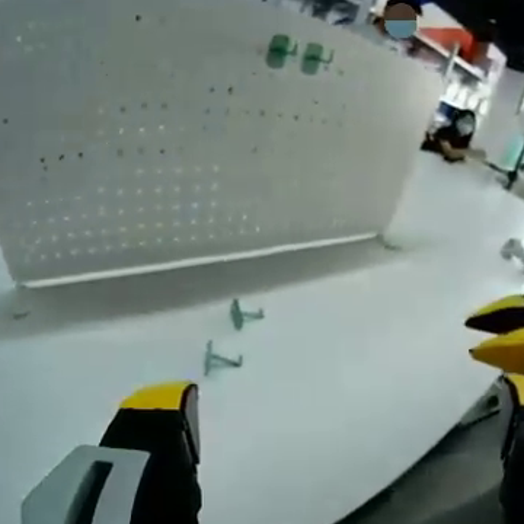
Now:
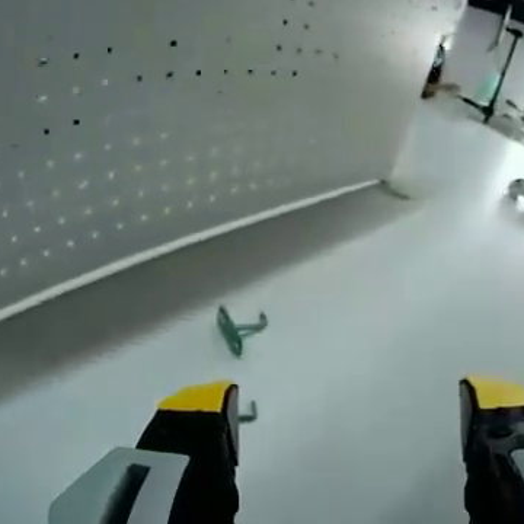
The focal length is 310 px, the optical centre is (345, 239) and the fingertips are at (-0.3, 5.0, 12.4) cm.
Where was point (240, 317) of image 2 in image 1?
[244, 309]
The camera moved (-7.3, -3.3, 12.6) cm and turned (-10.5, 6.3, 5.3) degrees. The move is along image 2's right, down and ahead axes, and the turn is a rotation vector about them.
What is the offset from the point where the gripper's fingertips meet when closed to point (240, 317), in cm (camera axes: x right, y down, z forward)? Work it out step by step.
Same point in image 1: (244, 309)
Lens distortion: small
Corrected for the turn = (244, 309) rotated by (10.5, -6.3, -5.3) degrees = (213, 263)
Parallax in y = 263 − 317 = -54 px
Pixels from centre = 263 − 239 = 24 px
Depth = (focal length × move down − pixels from centre × move ahead) ÷ parallax = (310 × (-3.3) − 24 × 12.6) ÷ (-54) = (-1023 − 302.4) ÷ (-54) = -1325.4 ÷ (-54) = 24.5 cm
Right of the camera ≈ -8.8 cm
Down from the camera ≈ 6.6 cm
Offset = (right, down, depth) − fingertips = (-8.8, 6.6, 24.5) − (-0.3, 5.0, 12.4) = (-8.5, 1.6, 12.1) cm
Between the fingers? no
